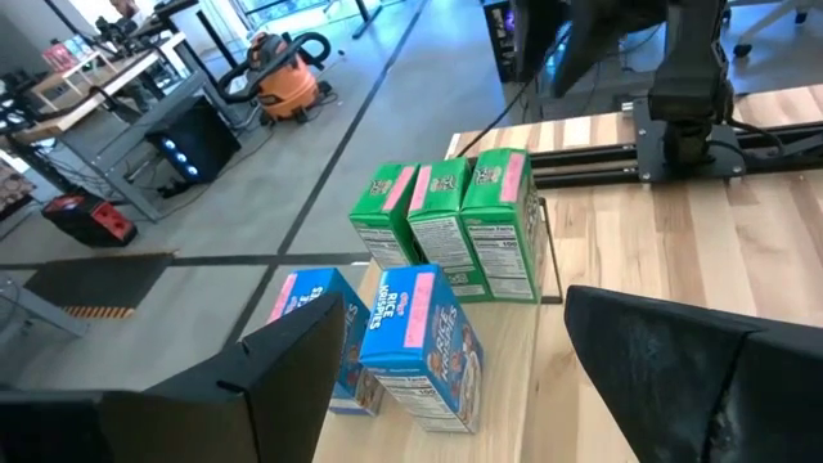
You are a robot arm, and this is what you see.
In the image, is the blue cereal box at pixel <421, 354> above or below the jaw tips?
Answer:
below
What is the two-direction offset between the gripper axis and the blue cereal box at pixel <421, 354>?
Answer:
0.7 cm left, 9.4 cm down
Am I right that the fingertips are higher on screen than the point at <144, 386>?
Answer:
yes
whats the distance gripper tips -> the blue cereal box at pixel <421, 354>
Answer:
14.4 cm
